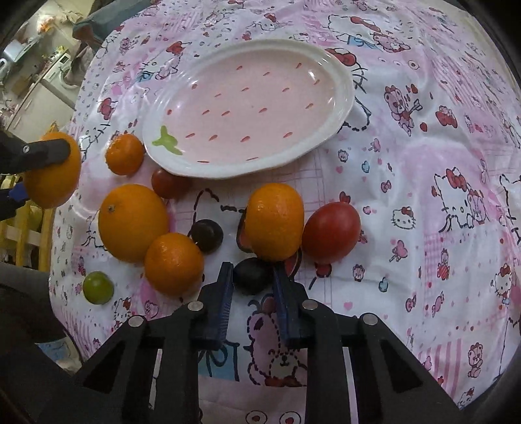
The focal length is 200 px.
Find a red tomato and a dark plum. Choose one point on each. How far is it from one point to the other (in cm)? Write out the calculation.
Red tomato: at (331, 231), depth ≈ 10.3 cm
Dark plum: at (249, 276), depth ≈ 11.2 cm
Offset in the image plane ≈ 5.1 cm
Depth offset = 11.2 − 10.3 = 0.9 cm
Total distance = √(offset in the image plane² + depth offset²) = √(5.1² + 0.9²) = 5.2 cm
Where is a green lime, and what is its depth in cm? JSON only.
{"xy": [97, 287], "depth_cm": 13.1}
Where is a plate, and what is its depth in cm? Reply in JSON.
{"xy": [247, 108], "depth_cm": 17.5}
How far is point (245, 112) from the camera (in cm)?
17.4
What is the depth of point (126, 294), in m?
0.14
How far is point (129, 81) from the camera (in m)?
0.23
